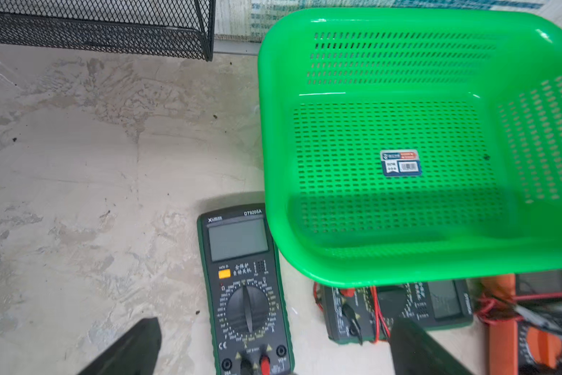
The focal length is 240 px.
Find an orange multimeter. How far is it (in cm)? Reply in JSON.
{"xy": [523, 348], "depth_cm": 25.3}
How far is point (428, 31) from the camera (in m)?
0.27
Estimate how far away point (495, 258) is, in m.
0.21
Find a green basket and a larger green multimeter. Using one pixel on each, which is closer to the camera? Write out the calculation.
Green basket: at (474, 89), depth ≈ 35.4 cm
Larger green multimeter: at (250, 332), depth ≈ 24.5 cm
Comparison: 24.5 < 35.4
Closer to the camera: larger green multimeter
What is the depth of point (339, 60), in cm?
29.3
